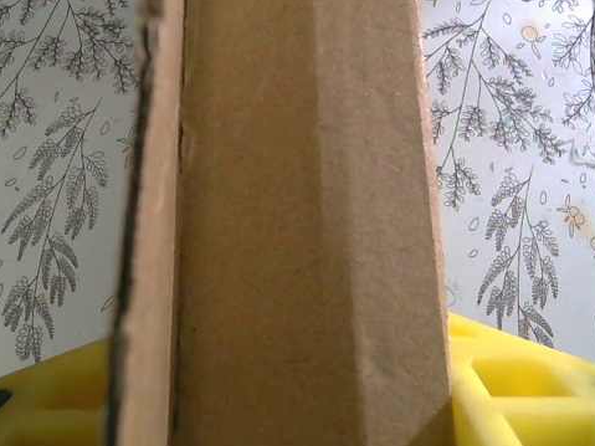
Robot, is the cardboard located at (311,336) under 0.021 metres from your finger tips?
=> no
